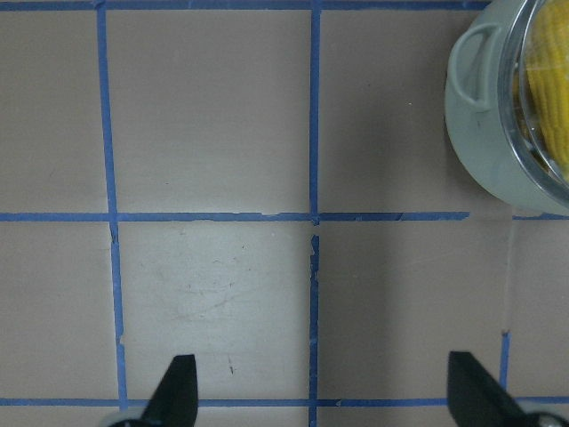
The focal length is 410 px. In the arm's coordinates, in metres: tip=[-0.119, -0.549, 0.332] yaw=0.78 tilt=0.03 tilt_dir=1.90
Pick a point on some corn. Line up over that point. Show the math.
Corn: at (548, 44)
Where the gripper would land: (296, 238)
Gap right in the picture ~ 0.233 m
Gap up in the picture ~ 0.190 m
Picture right, in the arm's axes = (cos(yaw), sin(yaw)) = (cos(0.78), sin(0.78)) = (0.711, 0.703)
Picture up, in the arm's axes = (-sin(yaw), cos(yaw)) = (-0.703, 0.711)
Move = gap right * picture right + gap up * picture up = 0.233 * (0.711, 0.703) + 0.190 * (-0.703, 0.711) = (0.032, 0.299) m
Target = tip + move = (-0.119, -0.549) + (0.032, 0.299) = (-0.087, -0.250) m
Distance to move = sqrt(0.032**2 + 0.299**2) = 0.301 m
Lined up before the move (within 0.02 m)? 0.301 >= 0.02, so no
